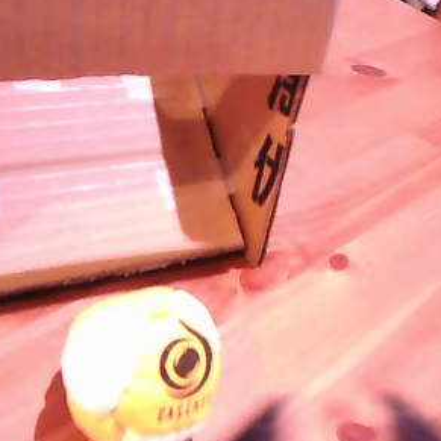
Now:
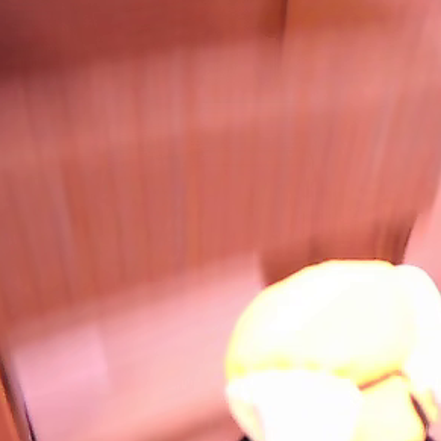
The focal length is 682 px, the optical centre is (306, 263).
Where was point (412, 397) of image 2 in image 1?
moved
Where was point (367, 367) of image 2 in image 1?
moved
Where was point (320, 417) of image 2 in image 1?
moved
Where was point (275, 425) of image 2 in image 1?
moved
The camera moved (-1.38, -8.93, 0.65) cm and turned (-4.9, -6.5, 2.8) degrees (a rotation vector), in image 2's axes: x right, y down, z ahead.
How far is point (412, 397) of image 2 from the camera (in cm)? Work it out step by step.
Match in image 1: it moved, so can't triangulate
Depth by eye ≈ 10.1 cm
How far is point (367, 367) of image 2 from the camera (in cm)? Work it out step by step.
Match in image 1: it moved, so can't triangulate
Depth by eye ≈ 9.9 cm
